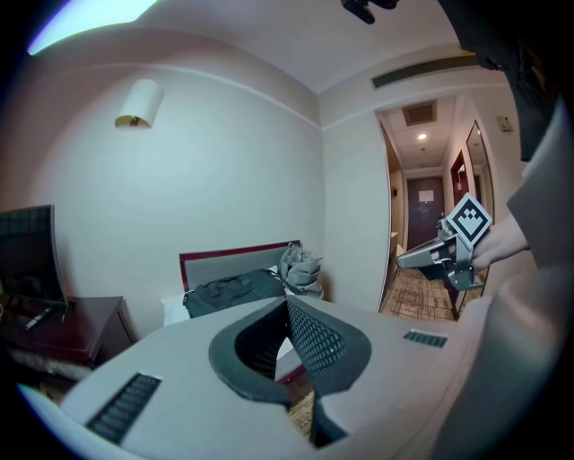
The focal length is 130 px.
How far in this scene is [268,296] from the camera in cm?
62.3

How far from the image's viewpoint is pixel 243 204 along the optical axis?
86.9cm

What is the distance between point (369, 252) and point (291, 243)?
0.750m

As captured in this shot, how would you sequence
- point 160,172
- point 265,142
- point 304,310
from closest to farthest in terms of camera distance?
point 304,310 → point 160,172 → point 265,142

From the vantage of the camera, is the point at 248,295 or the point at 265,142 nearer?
the point at 248,295

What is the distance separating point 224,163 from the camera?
0.774 metres

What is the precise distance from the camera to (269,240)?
1.006 meters

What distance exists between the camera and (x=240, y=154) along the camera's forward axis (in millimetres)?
834

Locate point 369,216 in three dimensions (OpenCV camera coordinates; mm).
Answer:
(803, -106, 1125)

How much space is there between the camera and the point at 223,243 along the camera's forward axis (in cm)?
79.6

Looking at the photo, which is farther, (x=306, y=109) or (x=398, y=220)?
(x=398, y=220)

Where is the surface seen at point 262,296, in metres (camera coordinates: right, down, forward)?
(-0.096, 0.337, 0.634)

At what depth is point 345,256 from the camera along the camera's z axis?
131.1cm

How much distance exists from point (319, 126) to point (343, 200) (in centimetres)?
95.0

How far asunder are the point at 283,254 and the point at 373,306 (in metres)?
1.056

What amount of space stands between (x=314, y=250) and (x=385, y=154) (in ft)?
3.746

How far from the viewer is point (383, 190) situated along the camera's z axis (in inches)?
39.73

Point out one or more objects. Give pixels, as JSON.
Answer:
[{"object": "television", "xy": [27, 257]}]
